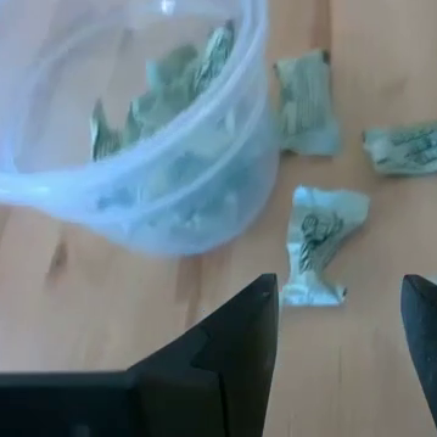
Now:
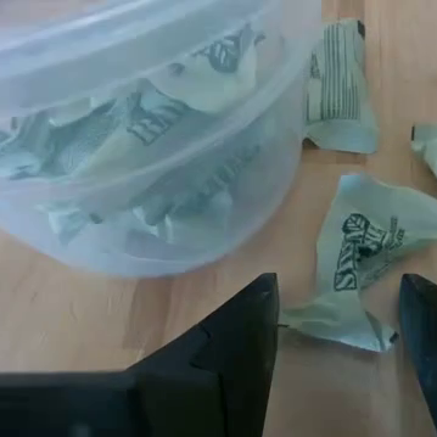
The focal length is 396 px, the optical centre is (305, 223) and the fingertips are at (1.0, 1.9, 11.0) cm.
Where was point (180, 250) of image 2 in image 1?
[205, 234]
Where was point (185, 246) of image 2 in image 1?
[208, 231]
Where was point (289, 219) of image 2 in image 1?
[275, 208]
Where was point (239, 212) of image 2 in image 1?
[242, 206]
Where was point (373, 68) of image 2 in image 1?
[337, 85]
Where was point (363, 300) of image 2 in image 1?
[321, 275]
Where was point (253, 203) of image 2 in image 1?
[251, 200]
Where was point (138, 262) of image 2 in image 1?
[179, 246]
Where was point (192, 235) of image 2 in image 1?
[212, 224]
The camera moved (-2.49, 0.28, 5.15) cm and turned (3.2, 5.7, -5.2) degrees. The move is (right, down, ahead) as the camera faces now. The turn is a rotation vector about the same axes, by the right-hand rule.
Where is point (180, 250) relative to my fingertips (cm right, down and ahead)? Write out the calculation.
Same point in image 1: (205, 234)
Lens distortion: small, but there's too little parallax to triangulate reliably
Depth by eye ≈ 11.0 cm
Right of the camera = (x - centre x) × depth / focal length = (180 - 305) × 11.0 / 396 = -3.5 cm
Down from the camera = (y - centre y) × depth / focal length = (250 - 223) × 11.0 / 396 = 0.8 cm
From the fingertips = (right, down, depth) - fingertips = (-3.5, 0.8, 11.0) - (1.0, 1.9, 11.0) = (-4.5, -1.1, 0.0) cm
Between the fingers? maybe
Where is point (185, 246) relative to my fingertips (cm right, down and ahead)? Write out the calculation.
Same point in image 1: (208, 231)
Lens distortion: small
Corrected for the turn = (208, 231) rotated by (-3.2, -5.7, 5.2) degrees = (163, 243)
Disparity in x = 163 - 185 = -22 px
Pixels from centre = 163 - 305 = -142 px
Depth = (focal length × move right - pixels from centre × move ahead) / disparity = (396 × (-2.49) - (-142) × 5.15) / (-22) = (-986.04 - (-731.3)) / (-22) = -254.74 / (-22) = 11.6 cm
Right of the camera = (x - centre x) × depth / focal length = (185 - 305) × 11.6 / 396 = -3.5 cm
Down from the camera = (y - centre y) × depth / focal length = (246 - 223) × 11.6 / 396 = 0.7 cm
From the fingertips = (right, down, depth) - fingertips = (-3.5, 0.7, 11.6) - (1.0, 1.9, 11.0) = (-4.5, -1.2, 0.6) cm
Between the fingers? maybe
